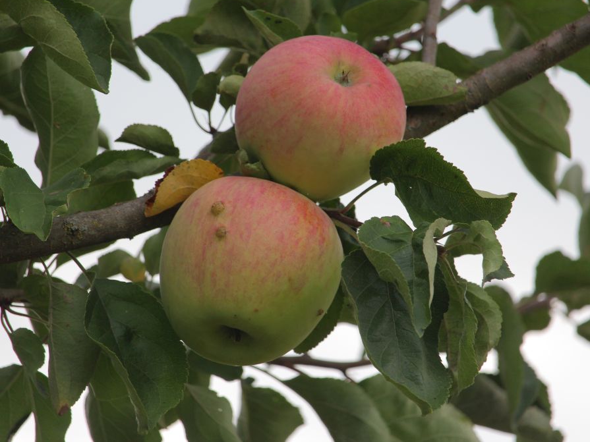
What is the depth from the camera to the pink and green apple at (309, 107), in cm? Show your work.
Edges: (234, 117), (406, 117)
Real size across the line of sight ≈ 7.3 cm
Size in pixels = 406 - 234 = 172 px
Focal length ≈ 5270 px
Depth = focal length · real size / size in pixels = 5270 · 7.3 / 172 = 223.7 cm
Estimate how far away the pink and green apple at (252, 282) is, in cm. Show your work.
Edges: (251, 177), (251, 365)
Real size across the line of sight ≈ 7.9 cm
Size in pixels = 365 - 177 = 188 px
Depth = focal length · real size / size in pixels = 5270 · 7.9 / 188 = 221.5 cm
